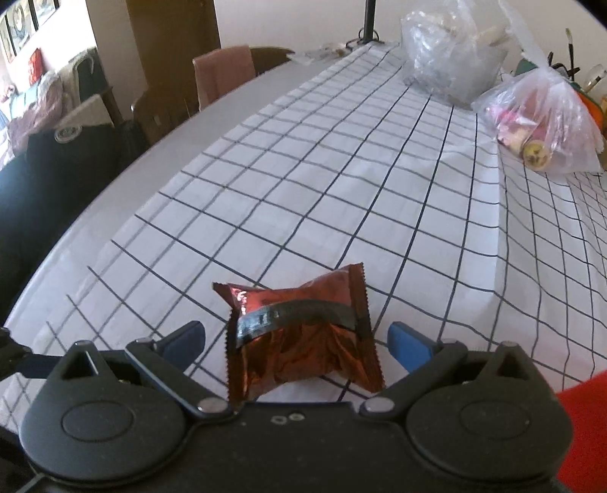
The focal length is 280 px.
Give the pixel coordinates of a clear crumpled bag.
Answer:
(452, 57)

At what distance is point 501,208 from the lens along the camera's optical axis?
0.780ft

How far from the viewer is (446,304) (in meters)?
0.194

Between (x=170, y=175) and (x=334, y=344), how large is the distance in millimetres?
281

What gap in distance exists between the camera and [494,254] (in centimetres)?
20.7

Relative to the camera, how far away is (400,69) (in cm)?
51.1

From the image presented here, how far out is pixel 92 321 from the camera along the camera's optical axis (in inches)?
7.81

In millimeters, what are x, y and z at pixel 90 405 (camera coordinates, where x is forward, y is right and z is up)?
(45, -47, -33)

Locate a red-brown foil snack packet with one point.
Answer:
[304,338]

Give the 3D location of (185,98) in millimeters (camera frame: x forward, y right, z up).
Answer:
(571, -277, 392)

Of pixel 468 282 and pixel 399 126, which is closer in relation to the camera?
pixel 468 282

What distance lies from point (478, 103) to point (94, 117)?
1.802 meters

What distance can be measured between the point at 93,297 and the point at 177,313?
0.099m

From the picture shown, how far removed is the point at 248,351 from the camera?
5.25 inches

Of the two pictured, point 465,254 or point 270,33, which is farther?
point 270,33

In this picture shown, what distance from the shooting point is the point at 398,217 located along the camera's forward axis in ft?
0.814

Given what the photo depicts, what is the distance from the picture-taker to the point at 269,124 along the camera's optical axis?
1.167 feet

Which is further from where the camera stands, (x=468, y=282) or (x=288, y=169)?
(x=288, y=169)

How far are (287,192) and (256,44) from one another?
3.021 feet
